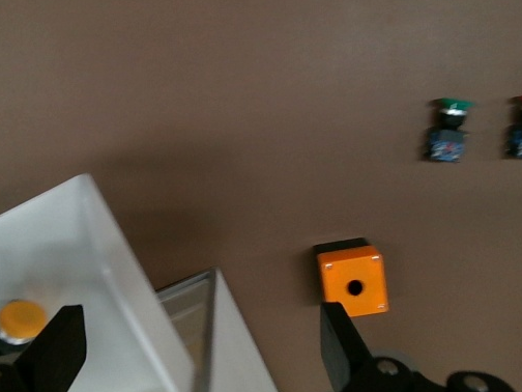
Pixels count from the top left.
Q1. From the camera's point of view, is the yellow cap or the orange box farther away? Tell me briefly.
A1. I'd go with the orange box.

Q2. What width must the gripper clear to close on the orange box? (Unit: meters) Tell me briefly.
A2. Probably around 0.077 m.

